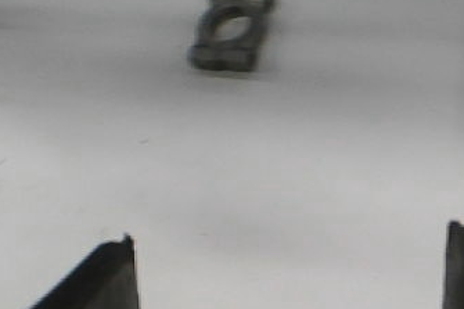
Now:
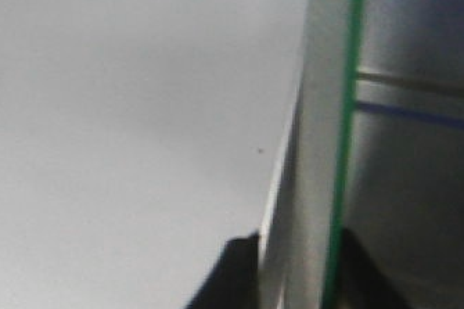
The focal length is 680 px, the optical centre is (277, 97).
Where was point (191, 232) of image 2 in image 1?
[439, 60]
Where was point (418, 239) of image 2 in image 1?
out of view
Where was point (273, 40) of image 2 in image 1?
out of view
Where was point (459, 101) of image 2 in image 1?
out of view
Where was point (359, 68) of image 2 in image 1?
out of view
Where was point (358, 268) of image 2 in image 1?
on the gripper
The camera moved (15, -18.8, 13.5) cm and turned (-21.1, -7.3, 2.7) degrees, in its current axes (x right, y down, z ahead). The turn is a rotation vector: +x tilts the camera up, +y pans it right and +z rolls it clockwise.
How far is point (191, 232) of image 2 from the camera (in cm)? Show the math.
In image 1: (439, 60)
Lens distortion: small
Corrected for the turn = (439, 60) rotated by (21.1, 7.3, -2.7) degrees = (548, -228)
Disparity in y = -228 − 232 = -460 px
Pixels from centre = -228 − 97 = -325 px
Depth = (focal length × move down − pixels from centre × move ahead) ÷ disparity = (680 × (-18.8) − (-325) × 13.5) ÷ (-460) = (-12784 − (-4387.5)) ÷ (-460) = -8396.5 ÷ (-460) = 18.3 cm
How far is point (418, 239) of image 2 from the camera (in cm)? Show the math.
In image 1: out of view, so can't triangulate
Depth ≈ 15.7 cm
